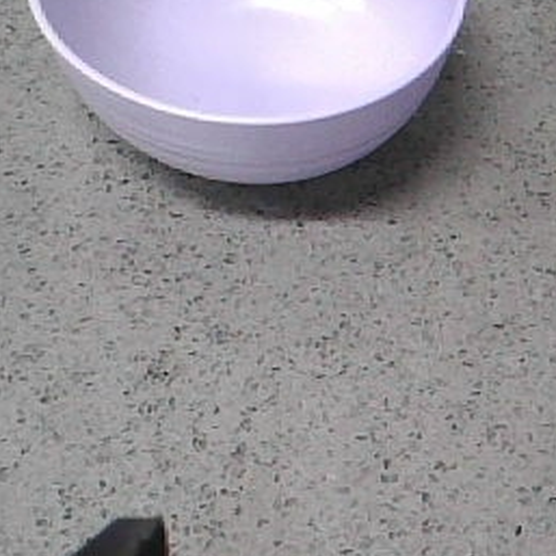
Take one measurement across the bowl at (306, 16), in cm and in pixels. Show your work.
Real size ≈ 12.7 cm
Opposite edges: (33, 16), (464, 16)
Size in the image = 464 - 33 = 431 px
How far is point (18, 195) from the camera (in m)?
0.350
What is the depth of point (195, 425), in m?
0.308
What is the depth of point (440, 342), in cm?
33.2
